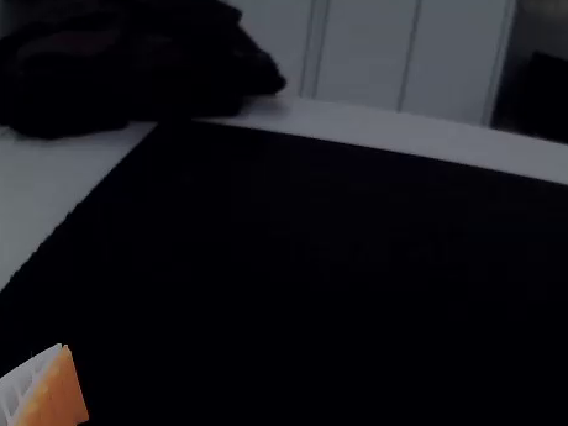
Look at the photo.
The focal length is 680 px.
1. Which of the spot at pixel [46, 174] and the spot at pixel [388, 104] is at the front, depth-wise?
The spot at pixel [46, 174]
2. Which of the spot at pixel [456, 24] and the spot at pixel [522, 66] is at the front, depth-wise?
The spot at pixel [456, 24]
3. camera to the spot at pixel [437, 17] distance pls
Approximately 3.37 metres
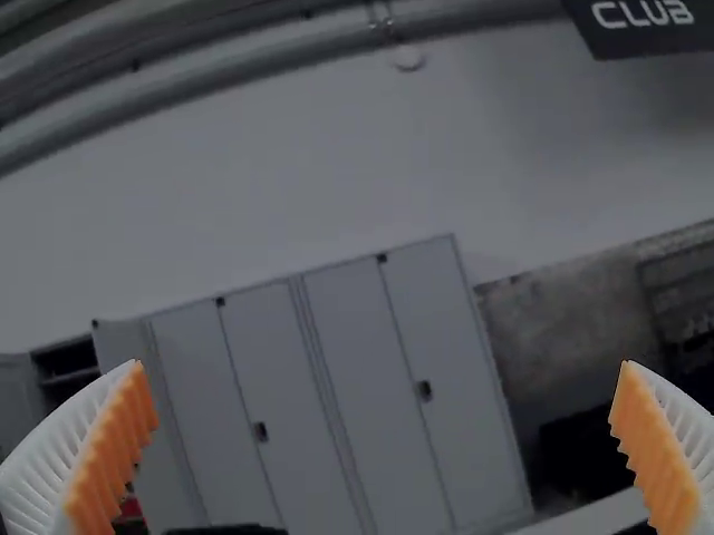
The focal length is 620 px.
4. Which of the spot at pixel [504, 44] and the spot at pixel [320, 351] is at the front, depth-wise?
The spot at pixel [320, 351]
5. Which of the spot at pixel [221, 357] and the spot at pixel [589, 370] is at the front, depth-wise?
The spot at pixel [221, 357]
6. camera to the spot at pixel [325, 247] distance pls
Approximately 4.14 metres
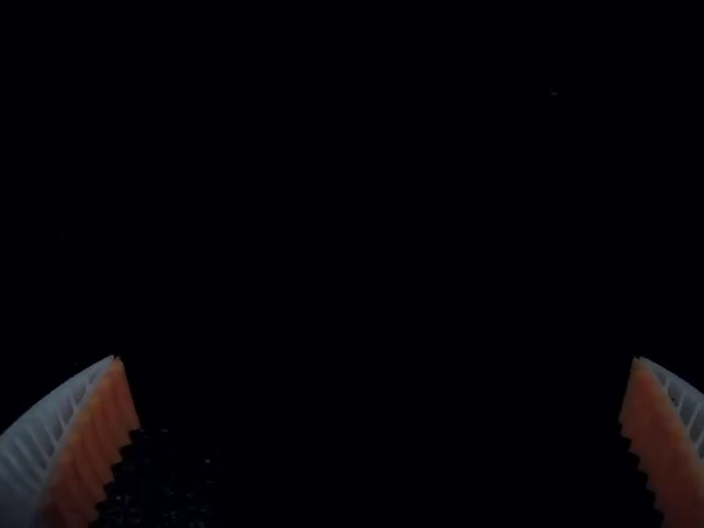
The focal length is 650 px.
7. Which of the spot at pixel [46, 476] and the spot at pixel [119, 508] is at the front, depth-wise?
The spot at pixel [46, 476]
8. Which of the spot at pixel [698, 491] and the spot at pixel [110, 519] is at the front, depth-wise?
The spot at pixel [698, 491]
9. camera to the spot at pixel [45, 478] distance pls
Approximately 0.07 metres
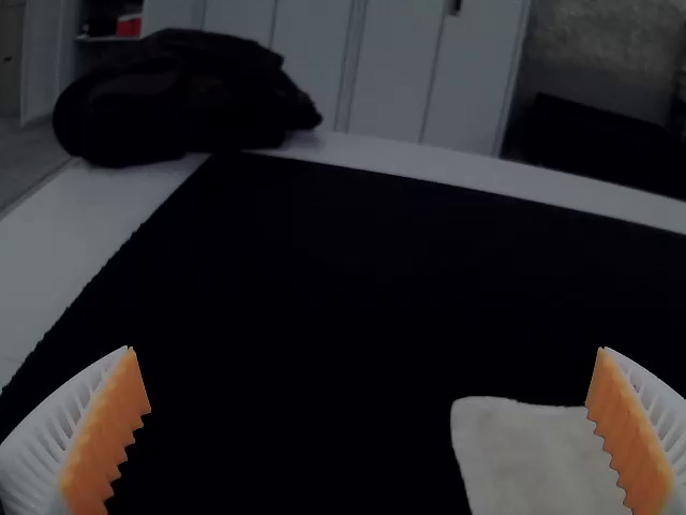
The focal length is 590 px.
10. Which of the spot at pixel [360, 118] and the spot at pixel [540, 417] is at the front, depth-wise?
The spot at pixel [540, 417]
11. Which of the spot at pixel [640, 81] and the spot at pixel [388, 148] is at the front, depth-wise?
The spot at pixel [388, 148]
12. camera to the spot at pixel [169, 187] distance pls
Approximately 0.76 metres
